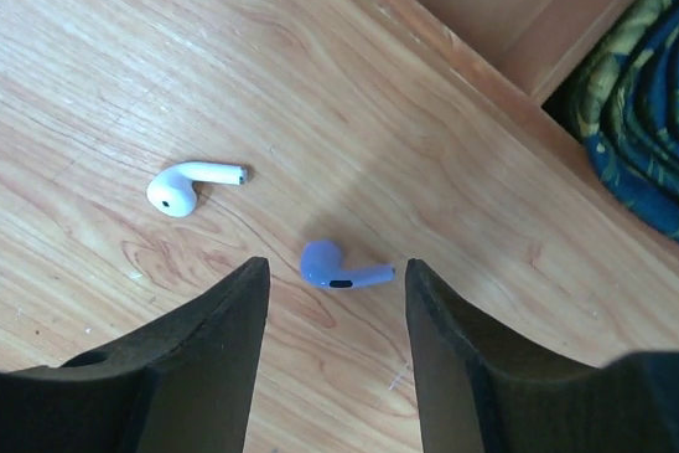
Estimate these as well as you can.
If the pale purple earbud at pixel [320, 269] were exchanged with the white earbud at pixel [171, 192], would the pale purple earbud at pixel [320, 269] have to travel leftward in the camera's view?

yes

If rows were numbered upward starting from the bottom edge, which of the pale purple earbud at pixel [320, 269] or the white earbud at pixel [171, 192] would be in a lower-numbered row?

the pale purple earbud

If the photo were read like a map with north at the top, which of the pale purple earbud at pixel [320, 269] or the white earbud at pixel [171, 192] would be further north?

the white earbud

With the least rotation, the arm should get the white earbud at pixel [171, 192] off the edge of the image. Should the camera yaw right or left?

right

